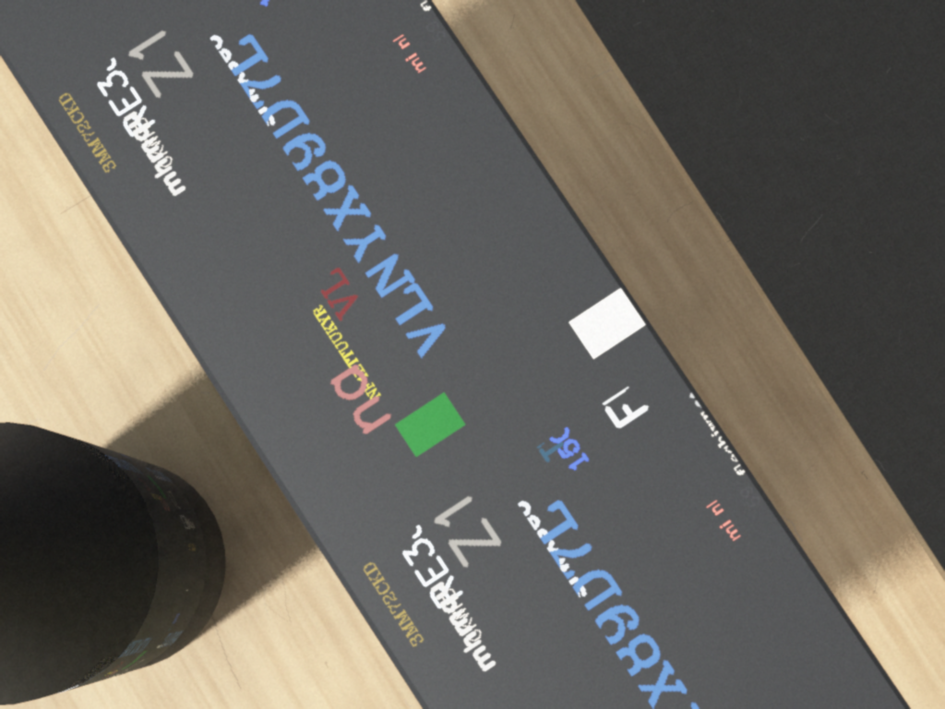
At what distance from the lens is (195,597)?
0.480 meters

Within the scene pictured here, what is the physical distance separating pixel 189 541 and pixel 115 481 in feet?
0.240

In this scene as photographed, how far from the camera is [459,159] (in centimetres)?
25.3

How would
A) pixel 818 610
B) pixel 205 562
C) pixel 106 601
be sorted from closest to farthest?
pixel 818 610 < pixel 106 601 < pixel 205 562

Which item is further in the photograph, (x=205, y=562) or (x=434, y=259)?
(x=205, y=562)

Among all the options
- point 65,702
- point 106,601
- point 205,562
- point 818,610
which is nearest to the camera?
point 818,610

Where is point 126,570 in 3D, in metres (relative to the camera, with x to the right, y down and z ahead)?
(-0.073, 0.045, 0.388)

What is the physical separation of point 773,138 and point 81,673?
1074 millimetres

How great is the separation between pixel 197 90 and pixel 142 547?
16.7cm

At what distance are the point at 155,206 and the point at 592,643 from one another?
0.274 feet

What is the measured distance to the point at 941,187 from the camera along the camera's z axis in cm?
138.8

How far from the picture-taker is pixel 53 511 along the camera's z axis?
1.205 ft

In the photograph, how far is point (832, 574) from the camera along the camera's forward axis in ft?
1.739

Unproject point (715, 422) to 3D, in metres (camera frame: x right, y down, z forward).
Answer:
(0.033, 0.009, 0.249)

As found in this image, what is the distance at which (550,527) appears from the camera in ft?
0.810

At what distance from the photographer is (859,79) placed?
1398 mm

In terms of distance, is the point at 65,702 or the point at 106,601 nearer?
the point at 106,601

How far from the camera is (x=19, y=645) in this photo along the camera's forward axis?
0.364 m

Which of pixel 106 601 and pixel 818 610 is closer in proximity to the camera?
pixel 818 610

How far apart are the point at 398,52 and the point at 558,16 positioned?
0.992 feet

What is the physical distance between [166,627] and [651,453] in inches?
9.20

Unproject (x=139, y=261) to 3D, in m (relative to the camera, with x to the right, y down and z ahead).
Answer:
(-0.045, -0.013, 0.251)

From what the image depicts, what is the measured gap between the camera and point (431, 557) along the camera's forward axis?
24.6cm
